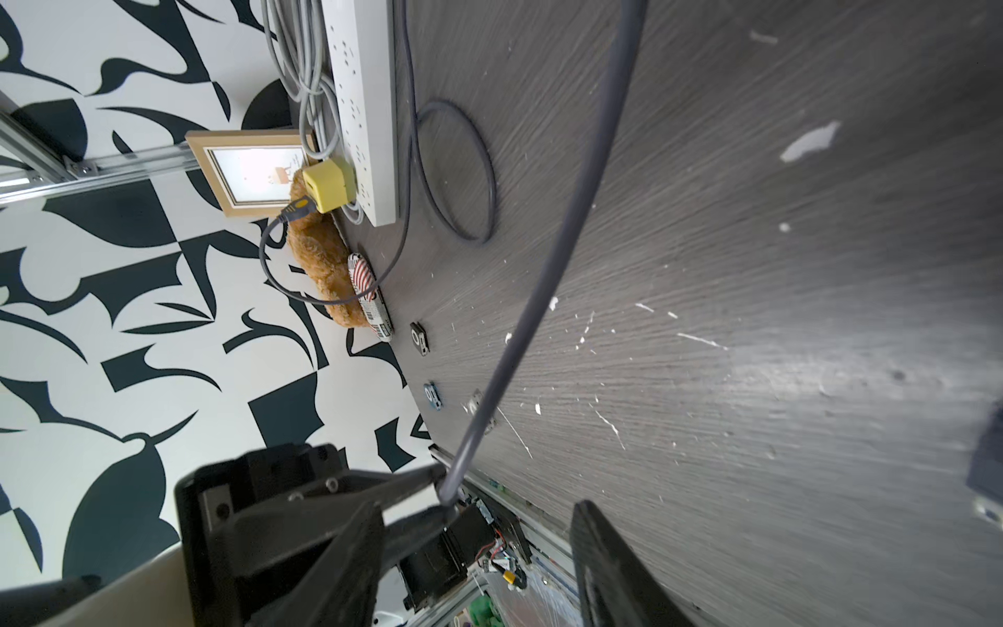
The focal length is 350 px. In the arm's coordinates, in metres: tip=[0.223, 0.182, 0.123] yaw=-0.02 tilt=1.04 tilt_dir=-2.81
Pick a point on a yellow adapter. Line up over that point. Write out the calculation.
Yellow adapter: at (329, 179)
Where the gripper would land: (725, 344)
Gap right in the picture ≈ -0.355 m
Gap up in the picture ≈ -0.054 m (measured in the arm's xy plane; from this camera angle, the point appears above the landing spot)
Picture right, in the arm's axes = (cos(yaw), sin(yaw)) = (cos(-0.02), sin(-0.02)) = (1.000, -0.020)
Picture up, in the arm's axes = (-sin(yaw), cos(yaw)) = (0.020, 1.000)
Move = gap right * picture right + gap up * picture up = -0.355 * (1.000, -0.020) + (-0.054) * (0.020, 1.000) = (-0.356, -0.047) m
New position = tip + move = (0.223, 0.182) + (-0.356, -0.047) = (-0.133, 0.135) m
Distance to move = sqrt((-0.356)^2 + (-0.047)^2) = 0.359 m
Already lined up (within 0.02 m)? 0.359 >= 0.02, so no
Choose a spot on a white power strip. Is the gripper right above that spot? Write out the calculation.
White power strip: at (360, 20)
Where the gripper would land: (725, 344)
Gap right in the picture ≈ -0.278 m
Gap up in the picture ≈ 0.071 m
Picture right, in the arm's axes = (cos(yaw), sin(yaw)) = (cos(-0.02), sin(-0.02)) = (1.000, -0.020)
Picture up, in the arm's axes = (-sin(yaw), cos(yaw)) = (0.020, 1.000)
Move = gap right * picture right + gap up * picture up = -0.278 * (1.000, -0.020) + 0.071 * (0.020, 1.000) = (-0.277, 0.077) m
New position = tip + move = (0.223, 0.182) + (-0.277, 0.077) = (-0.054, 0.259) m
Distance to move = sqrt((-0.277)^2 + 0.077^2) = 0.288 m
Lined up (within 0.02 m)? 0.288 >= 0.02, so no
